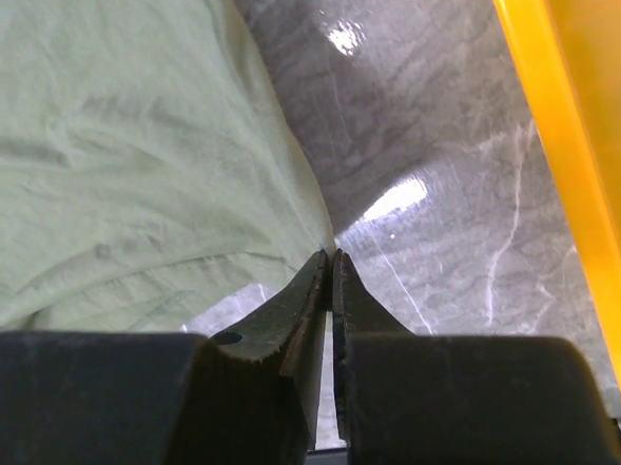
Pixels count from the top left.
The yellow tray at (588, 22) lies to the gripper's right.
With respect to the gripper tips, the lateral displacement of the cloth at (160, 190) is 0.11 meters to the left.
Only counting the approach direction, the yellow tray at (588, 22) is forward of the fingertip plane by 0.08 meters.
The fingertips would draw level with the cloth at (160, 190) after a forward move of 0.09 meters.
